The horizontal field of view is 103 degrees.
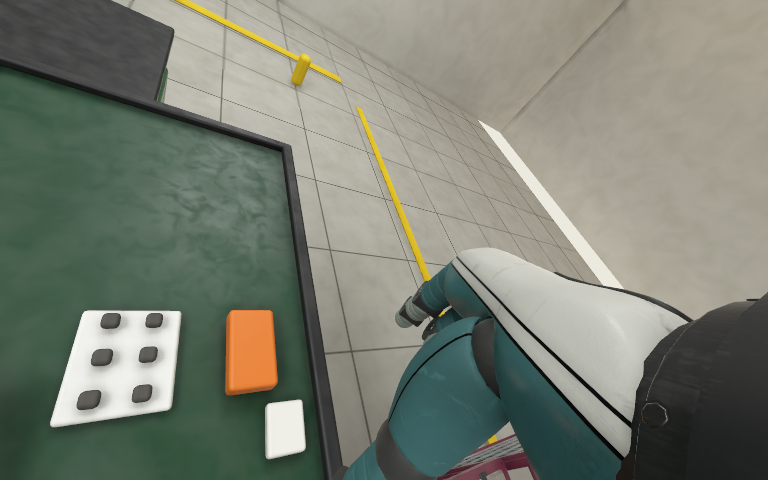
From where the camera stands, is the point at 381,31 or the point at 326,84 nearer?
the point at 326,84

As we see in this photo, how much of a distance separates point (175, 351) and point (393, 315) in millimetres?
1510

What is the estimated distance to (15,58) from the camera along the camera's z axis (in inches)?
16.07

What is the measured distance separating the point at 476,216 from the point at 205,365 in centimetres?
322.6

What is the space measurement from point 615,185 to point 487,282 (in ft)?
20.529

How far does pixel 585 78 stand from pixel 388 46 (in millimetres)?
3699

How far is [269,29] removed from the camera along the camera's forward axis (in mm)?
3316

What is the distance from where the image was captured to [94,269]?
1.068 feet

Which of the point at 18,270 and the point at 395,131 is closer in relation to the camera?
the point at 18,270

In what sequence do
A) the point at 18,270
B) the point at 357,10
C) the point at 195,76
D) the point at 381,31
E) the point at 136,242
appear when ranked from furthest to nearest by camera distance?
1. the point at 381,31
2. the point at 357,10
3. the point at 195,76
4. the point at 136,242
5. the point at 18,270

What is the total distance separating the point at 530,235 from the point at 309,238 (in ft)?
10.169

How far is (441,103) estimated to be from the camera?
5.594 m

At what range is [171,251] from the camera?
1.251 ft

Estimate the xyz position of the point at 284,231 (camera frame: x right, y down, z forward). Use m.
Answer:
(-0.161, -0.014, 0.501)

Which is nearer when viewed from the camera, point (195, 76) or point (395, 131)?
point (195, 76)

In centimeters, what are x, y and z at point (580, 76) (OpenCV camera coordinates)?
(364.1, -303.0, 572.6)

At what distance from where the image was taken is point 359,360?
1468 mm

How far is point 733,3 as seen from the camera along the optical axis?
4.223 metres

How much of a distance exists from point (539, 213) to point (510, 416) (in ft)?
17.160

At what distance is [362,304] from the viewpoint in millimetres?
1689

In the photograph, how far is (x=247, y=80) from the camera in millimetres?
2444

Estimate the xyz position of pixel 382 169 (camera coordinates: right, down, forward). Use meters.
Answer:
(-0.013, -0.627, 2.750)

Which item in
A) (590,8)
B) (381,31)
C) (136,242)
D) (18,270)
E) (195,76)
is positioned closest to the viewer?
(18,270)
